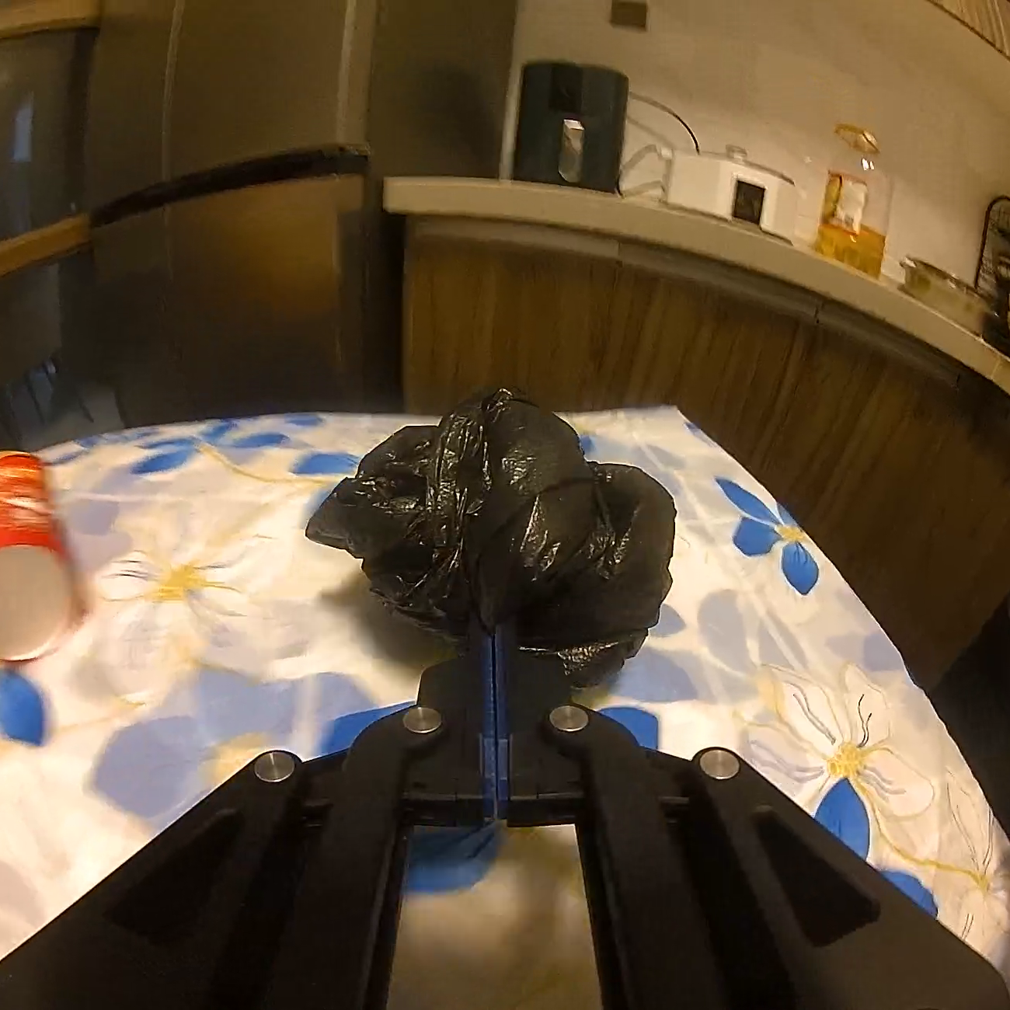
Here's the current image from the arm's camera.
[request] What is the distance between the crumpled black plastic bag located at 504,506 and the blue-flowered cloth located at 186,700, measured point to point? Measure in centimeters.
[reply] 12.4cm.
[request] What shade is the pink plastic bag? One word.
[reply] Black
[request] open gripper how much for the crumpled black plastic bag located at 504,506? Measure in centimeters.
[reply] 6.9cm.
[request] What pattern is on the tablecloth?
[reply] Blue and white flowers
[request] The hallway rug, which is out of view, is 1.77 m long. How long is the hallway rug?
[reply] 1.77 m
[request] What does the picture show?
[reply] A black gripper is at a crumpled black plastic bag on a table with a floral cloth, in a kitchen with appliances on the counter behind.
